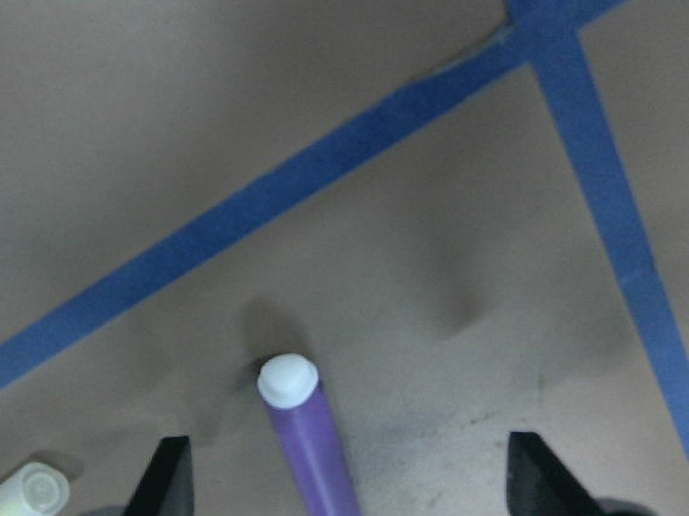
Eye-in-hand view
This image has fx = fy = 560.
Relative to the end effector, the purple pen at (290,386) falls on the left.
